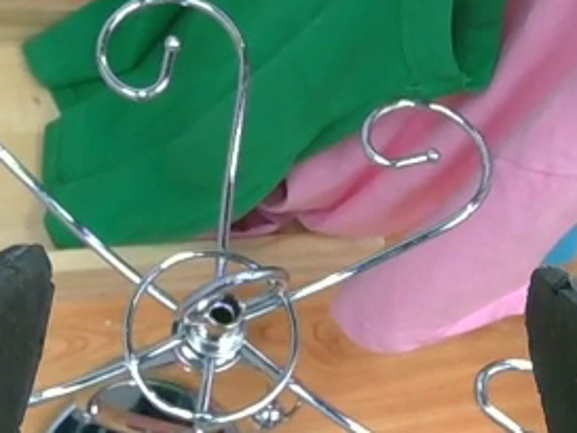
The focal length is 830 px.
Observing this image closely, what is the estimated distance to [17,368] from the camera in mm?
136

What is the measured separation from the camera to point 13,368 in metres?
0.134

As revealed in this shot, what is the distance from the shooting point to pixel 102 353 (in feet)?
1.896

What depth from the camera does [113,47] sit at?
0.646 m

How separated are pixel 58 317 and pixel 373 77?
30.9 cm

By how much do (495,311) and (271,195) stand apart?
157 mm

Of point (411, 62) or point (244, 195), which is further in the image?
point (244, 195)

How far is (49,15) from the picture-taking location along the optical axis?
66.0cm

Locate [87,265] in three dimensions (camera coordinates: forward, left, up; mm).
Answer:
(549, 133, -32)

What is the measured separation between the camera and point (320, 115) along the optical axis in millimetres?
426

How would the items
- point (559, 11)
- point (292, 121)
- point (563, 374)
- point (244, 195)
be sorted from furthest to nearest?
point (244, 195) > point (292, 121) > point (559, 11) > point (563, 374)

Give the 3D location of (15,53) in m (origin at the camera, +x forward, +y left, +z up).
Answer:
(0.661, 0.221, 0.132)

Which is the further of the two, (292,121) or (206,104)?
(206,104)

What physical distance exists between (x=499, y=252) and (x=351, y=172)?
118 mm

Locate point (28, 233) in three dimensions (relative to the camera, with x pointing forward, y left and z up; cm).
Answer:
(60.1, 18.9, -1.2)

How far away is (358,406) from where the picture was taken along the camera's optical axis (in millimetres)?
603

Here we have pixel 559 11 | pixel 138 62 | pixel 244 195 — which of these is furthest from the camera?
pixel 138 62

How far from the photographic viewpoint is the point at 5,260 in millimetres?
135

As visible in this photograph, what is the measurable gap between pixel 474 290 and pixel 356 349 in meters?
0.209

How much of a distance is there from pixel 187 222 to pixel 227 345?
0.848ft

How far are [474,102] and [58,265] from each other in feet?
0.968

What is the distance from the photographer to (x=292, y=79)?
417 mm

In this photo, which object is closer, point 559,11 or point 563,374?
point 563,374
